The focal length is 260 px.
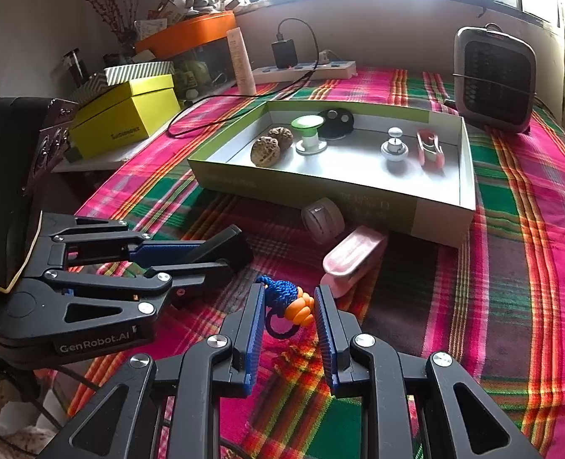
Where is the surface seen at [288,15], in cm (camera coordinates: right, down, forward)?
(1.3, -56.7, 50.9)

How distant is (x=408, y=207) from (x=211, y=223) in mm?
155

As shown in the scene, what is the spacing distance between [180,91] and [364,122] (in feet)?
1.858

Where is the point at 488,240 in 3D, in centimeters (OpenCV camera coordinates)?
(14.7, 0.8, 14.0)

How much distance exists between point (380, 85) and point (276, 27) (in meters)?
0.384

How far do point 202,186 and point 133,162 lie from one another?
0.220m

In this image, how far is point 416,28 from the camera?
0.404 m

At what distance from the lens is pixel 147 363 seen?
65 millimetres

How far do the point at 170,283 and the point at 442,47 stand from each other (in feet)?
2.259

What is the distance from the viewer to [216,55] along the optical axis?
0.560 meters

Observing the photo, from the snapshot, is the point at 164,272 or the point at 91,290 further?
the point at 164,272

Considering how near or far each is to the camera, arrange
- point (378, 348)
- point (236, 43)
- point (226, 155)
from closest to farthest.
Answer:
point (378, 348) → point (226, 155) → point (236, 43)

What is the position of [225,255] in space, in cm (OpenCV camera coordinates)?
(-3.6, 1.6, 16.2)

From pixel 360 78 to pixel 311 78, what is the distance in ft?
0.333

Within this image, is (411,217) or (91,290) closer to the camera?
(91,290)

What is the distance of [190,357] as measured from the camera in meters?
0.070

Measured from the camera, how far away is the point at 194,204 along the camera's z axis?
9.49 inches

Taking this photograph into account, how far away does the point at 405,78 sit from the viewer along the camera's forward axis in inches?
16.10

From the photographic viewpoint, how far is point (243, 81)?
43.7 centimetres

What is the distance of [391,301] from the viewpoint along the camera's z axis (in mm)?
134

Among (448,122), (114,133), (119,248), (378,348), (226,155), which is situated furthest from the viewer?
(114,133)

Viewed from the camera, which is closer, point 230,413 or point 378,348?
point 378,348

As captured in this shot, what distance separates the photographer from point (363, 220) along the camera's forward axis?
170mm
